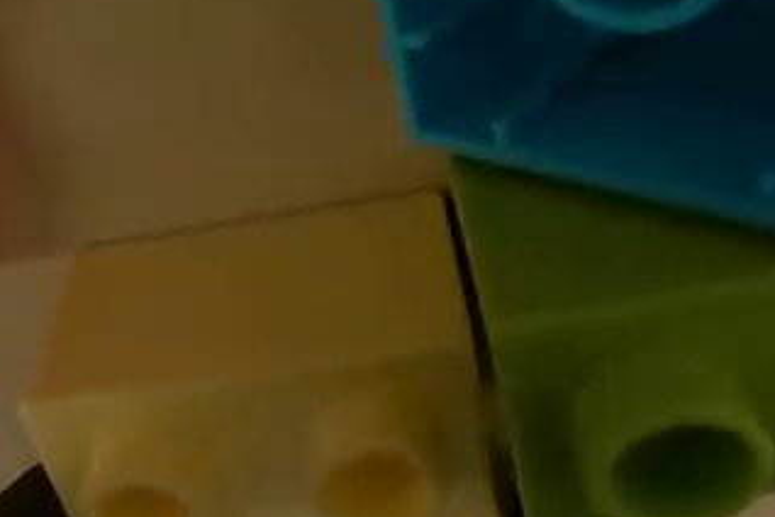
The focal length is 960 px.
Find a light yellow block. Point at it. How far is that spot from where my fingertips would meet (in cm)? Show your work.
Where the fingertips would meet: at (296, 513), depth ~ 9.5 cm
Light yellow block: at (252, 415), depth ~ 6.6 cm
Ahead = object depth - fingertip depth = 6.6 - 9.5 = -2.9 cm
Right of the fingertips ~ -0.3 cm
Down from the fingertips ~ -1.7 cm
Distance = sqrt(ahead**2 + right**2 + down**2) = sqrt((-2.9)**2 + (-0.3)**2 + (-1.7)**2) = 3.4 cm
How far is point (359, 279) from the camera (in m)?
0.071
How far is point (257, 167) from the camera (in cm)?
7.8
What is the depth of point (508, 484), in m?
0.071
